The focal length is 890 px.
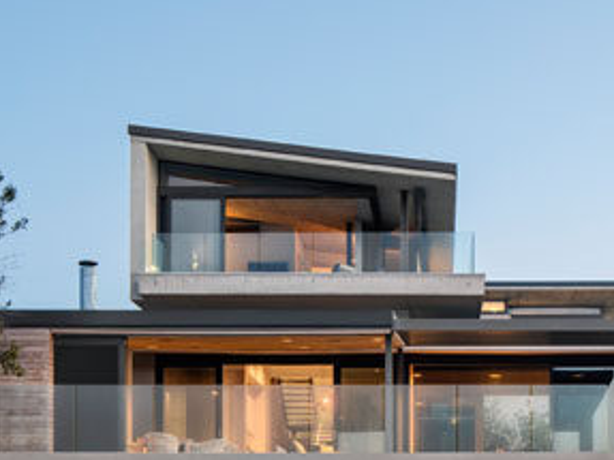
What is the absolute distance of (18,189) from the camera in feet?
63.1

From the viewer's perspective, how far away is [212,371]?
23.6m

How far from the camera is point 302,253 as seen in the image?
76.1ft

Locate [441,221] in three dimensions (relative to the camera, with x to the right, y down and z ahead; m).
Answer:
(4.07, -0.23, 26.53)

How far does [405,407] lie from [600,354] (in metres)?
9.44

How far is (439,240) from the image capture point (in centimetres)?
2254

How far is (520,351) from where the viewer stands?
73.5 feet

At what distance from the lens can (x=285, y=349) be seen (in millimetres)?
22213

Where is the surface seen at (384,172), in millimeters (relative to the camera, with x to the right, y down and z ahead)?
(2077, -1449, 23469)

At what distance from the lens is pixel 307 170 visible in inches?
939

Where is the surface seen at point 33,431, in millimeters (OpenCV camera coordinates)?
(-4584, 3482, 15824)

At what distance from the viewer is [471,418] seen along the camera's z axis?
14.8 metres

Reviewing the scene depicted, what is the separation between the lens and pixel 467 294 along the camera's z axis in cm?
2209
